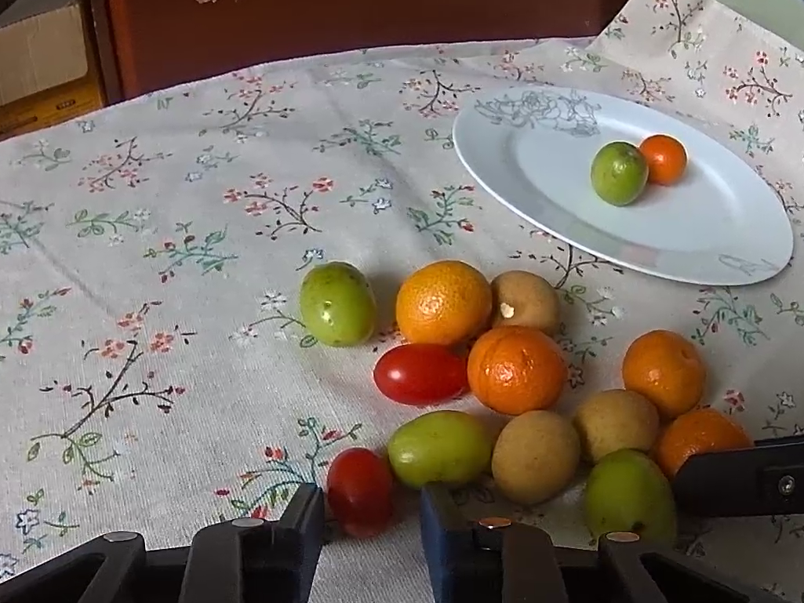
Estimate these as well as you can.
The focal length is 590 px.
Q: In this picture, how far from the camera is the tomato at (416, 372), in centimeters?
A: That's 18.8 centimeters.
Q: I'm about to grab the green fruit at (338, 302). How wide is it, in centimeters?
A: Probably around 2.7 centimeters.
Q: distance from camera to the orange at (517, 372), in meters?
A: It's about 0.177 meters away.
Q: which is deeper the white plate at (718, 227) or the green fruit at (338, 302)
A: I think the white plate.
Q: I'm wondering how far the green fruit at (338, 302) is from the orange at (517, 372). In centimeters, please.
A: Looks like 6.6 centimeters.
